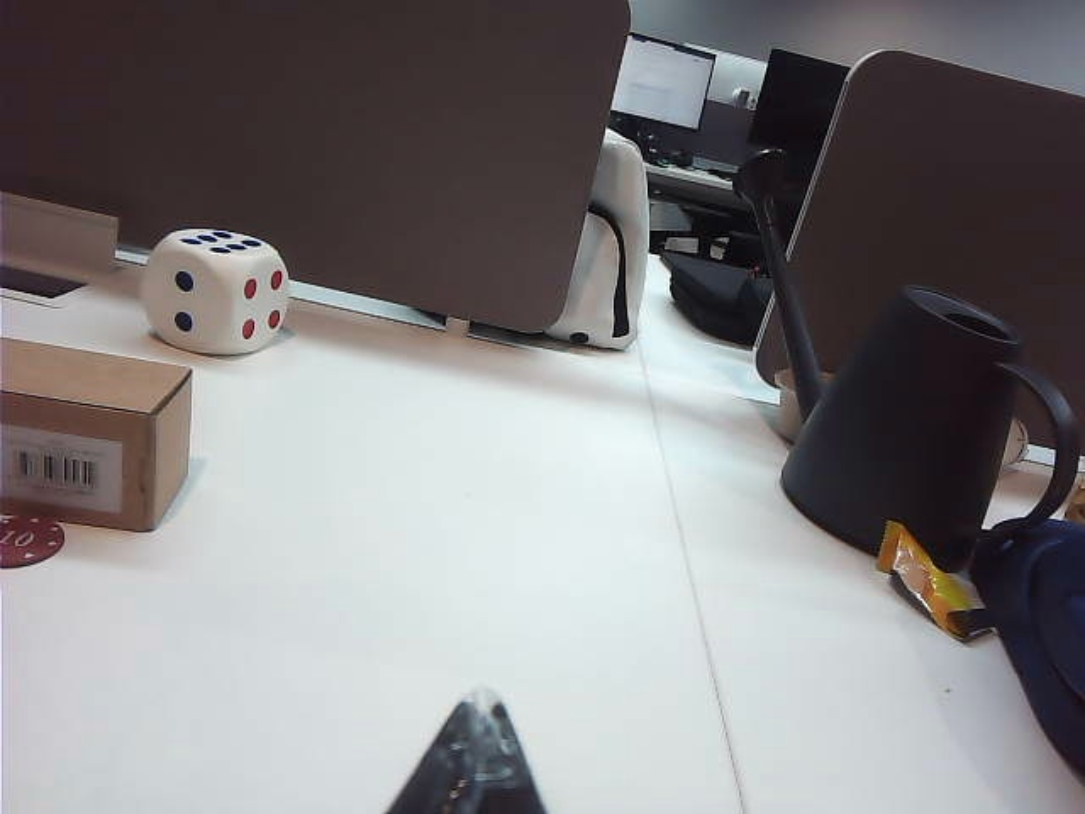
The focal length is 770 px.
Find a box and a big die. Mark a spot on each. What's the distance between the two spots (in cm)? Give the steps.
Box: pixel (92, 423), depth ≈ 36.9 cm
Big die: pixel (216, 284), depth ≈ 58.1 cm
Difference in the image plane ≈ 10.5 cm
Depth difference = 58.1 − 36.9 = 21.2 cm
Straight-line distance = √(difference in the image plane² + depth difference²) = √(10.5² + 21.2²) = 23.7 cm
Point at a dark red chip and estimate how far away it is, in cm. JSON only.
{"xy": [31, 541], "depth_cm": 36.5}
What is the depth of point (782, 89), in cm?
370.1
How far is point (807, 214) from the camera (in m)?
0.720
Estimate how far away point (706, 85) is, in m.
3.898
